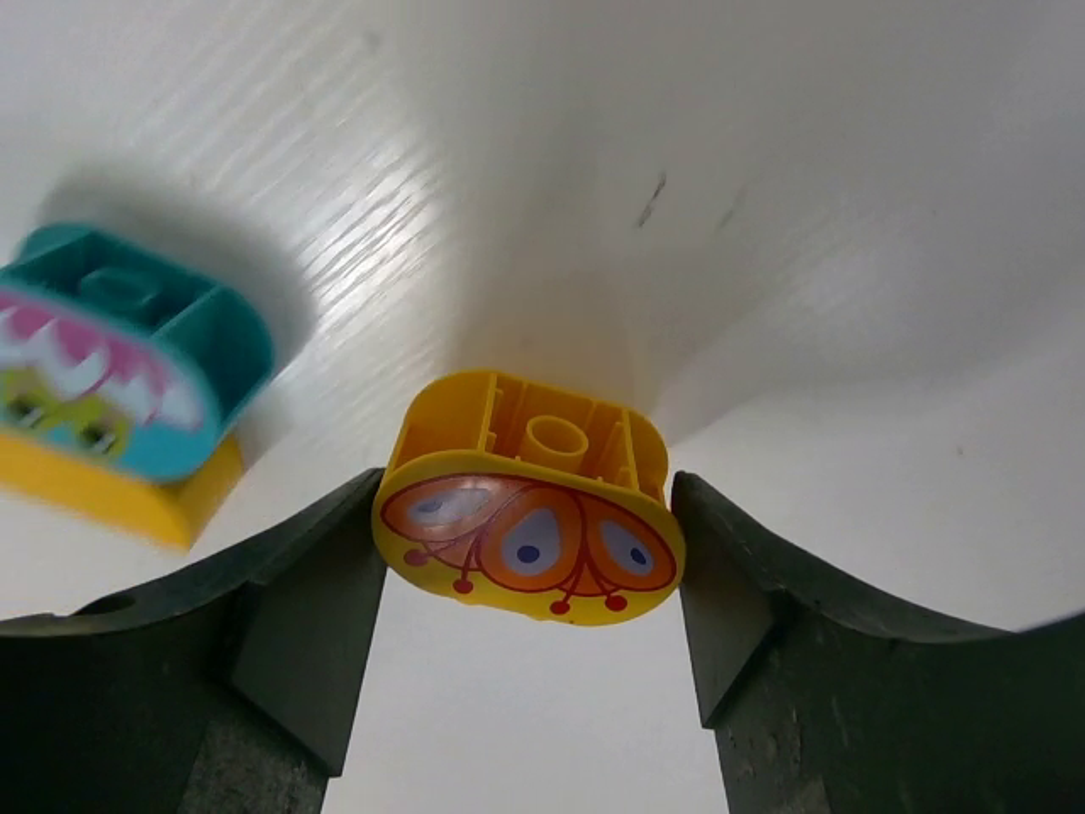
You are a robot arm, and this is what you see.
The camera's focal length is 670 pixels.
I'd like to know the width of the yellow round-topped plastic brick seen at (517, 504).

5.7 cm

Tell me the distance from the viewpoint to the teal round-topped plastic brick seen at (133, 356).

13.4 cm

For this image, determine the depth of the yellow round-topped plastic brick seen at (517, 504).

12.1 cm

